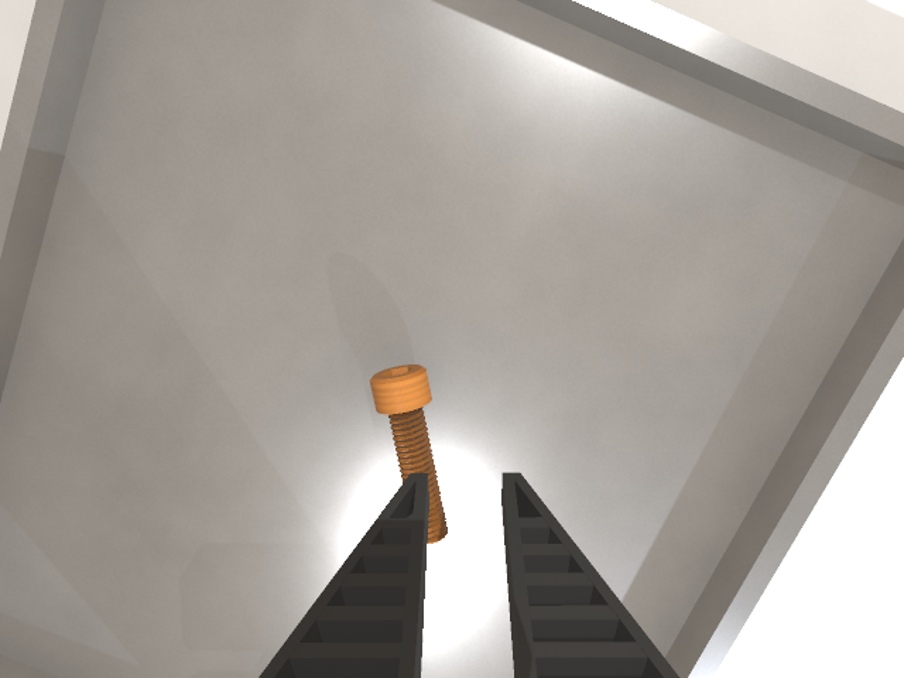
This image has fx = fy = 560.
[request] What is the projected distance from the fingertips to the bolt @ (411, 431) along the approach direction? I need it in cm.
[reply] 4.3 centimetres.
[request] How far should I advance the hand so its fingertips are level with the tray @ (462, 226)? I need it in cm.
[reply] The tray @ (462, 226) is 8.1 centimetres ahead.
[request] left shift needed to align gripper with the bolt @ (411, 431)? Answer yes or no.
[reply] Yes.
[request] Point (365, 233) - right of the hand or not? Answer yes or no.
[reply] No.
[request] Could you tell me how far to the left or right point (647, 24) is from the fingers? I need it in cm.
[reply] Best guess: 4.9 centimetres to the right.
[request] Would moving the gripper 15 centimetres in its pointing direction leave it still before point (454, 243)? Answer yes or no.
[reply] No.
